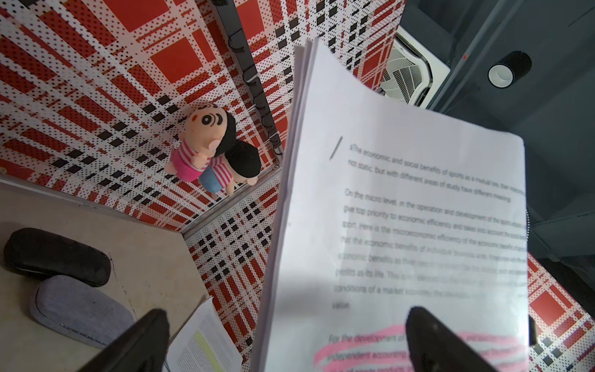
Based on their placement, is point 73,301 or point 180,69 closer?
point 73,301

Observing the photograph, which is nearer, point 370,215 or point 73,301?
point 370,215

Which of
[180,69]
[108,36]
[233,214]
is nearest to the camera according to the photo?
[108,36]

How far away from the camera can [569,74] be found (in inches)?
83.24

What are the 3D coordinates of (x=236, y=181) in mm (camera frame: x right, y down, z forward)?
(-175, -13, 699)

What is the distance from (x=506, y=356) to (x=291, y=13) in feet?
1.842

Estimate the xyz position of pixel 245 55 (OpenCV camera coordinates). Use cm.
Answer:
(-10.1, -23.3, 46.4)

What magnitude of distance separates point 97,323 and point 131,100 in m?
0.360

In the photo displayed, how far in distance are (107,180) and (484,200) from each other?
711 millimetres

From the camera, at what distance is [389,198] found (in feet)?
0.454

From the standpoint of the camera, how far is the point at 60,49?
335 millimetres

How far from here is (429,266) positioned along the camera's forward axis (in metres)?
0.141

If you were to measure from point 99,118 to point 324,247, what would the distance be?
1.744 feet

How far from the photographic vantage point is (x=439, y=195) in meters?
0.150

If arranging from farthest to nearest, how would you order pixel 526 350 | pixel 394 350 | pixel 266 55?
pixel 266 55 > pixel 526 350 > pixel 394 350

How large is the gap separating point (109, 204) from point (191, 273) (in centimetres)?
30.8

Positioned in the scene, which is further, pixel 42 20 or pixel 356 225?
pixel 42 20

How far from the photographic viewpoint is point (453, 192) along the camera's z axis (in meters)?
0.154

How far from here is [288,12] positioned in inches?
19.36

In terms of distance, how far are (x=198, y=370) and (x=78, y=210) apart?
0.421 meters

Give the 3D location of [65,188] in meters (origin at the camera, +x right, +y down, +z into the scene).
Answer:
(-0.503, 0.004, 0.513)

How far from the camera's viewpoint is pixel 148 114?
19.78 inches

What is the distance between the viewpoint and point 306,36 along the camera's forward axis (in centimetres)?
56.9
